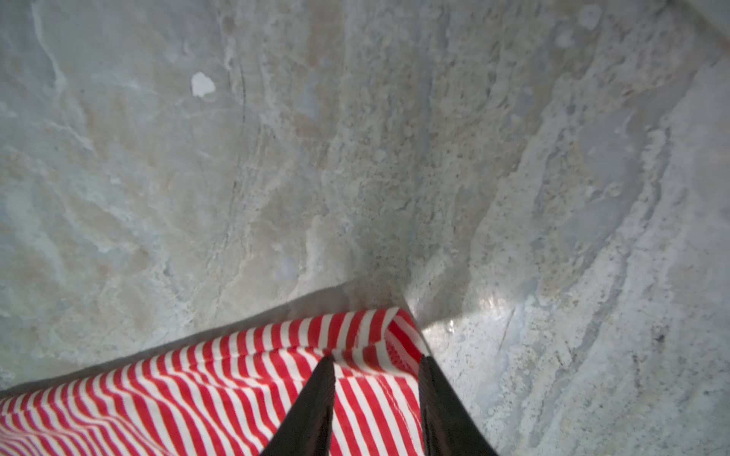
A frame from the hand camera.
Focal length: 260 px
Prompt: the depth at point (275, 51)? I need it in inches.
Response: 3.3

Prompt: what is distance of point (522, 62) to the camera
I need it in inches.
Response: 3.1

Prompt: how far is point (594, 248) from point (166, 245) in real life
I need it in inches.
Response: 6.6

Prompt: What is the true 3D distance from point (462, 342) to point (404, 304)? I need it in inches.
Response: 1.1

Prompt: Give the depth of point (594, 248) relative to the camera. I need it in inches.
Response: 3.6

